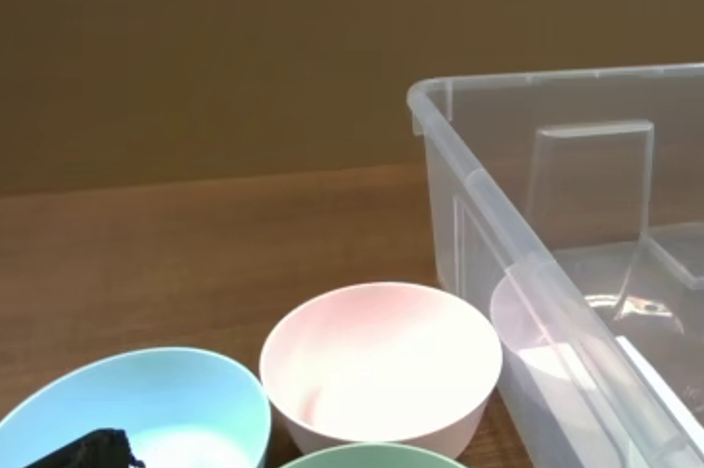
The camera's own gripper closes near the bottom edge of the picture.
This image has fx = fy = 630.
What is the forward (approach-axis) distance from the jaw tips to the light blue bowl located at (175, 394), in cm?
17.6 cm.
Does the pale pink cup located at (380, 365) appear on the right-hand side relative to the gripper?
No.
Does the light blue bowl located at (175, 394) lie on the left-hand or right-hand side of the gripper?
Left.
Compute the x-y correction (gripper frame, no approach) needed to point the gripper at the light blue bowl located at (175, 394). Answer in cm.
13.1 cm left, 13.4 cm down.
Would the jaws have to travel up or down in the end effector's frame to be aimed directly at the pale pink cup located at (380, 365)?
Down.
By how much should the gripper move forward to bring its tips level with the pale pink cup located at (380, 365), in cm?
21.9 cm.
